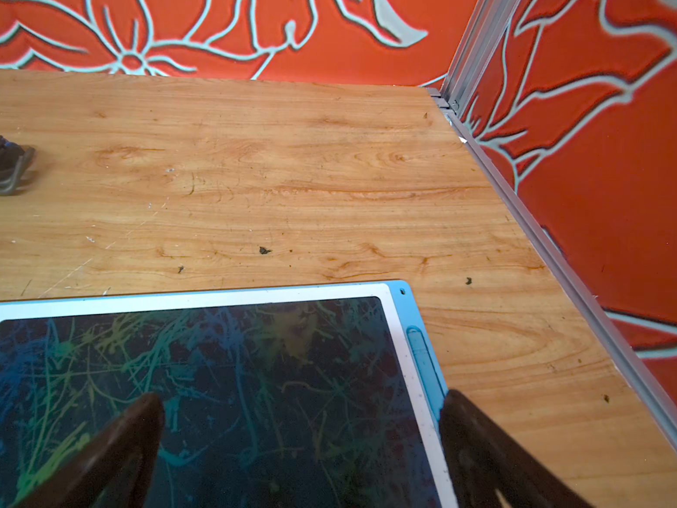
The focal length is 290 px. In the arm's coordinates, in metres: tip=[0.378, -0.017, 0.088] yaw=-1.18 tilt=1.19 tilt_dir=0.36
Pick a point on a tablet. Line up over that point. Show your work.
Tablet: pixel (297, 380)
Going straight down, the gripper lands at: (295, 448)
Offset right in the picture ~ 0.000 m
Offset up in the picture ~ 0.030 m
Picture right, in the arm's axes = (cos(yaw), sin(yaw)) = (cos(-1.18), sin(-1.18)) = (0.381, -0.925)
Picture up, in the arm's axes = (-sin(yaw), cos(yaw)) = (0.925, 0.381)
Move = offset right * picture right + offset up * picture up = 0.000 * (0.381, -0.925) + 0.030 * (0.925, 0.381) = (0.028, 0.011) m
Target = tip + move = (0.378, -0.017) + (0.028, 0.011) = (0.406, -0.006) m
Length of the move = sqrt(0.028**2 + 0.011**2) = 0.030 m
Lined up to begin with (within 0.02 m)? 0.030 >= 0.02, so no
